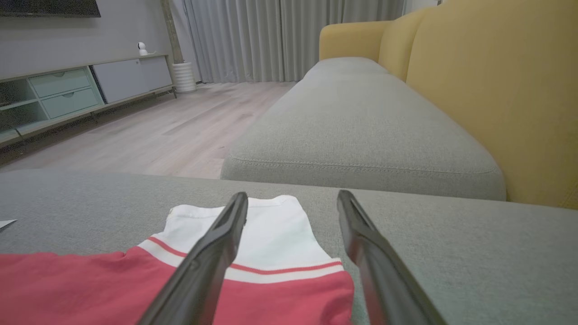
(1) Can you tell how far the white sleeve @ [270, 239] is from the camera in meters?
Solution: About 0.19 m.
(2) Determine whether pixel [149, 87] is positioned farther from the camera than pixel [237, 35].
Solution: Nope.
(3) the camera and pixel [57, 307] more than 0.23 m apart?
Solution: Nope.
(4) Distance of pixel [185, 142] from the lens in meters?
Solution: About 1.43 m.
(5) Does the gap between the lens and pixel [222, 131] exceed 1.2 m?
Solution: Yep.
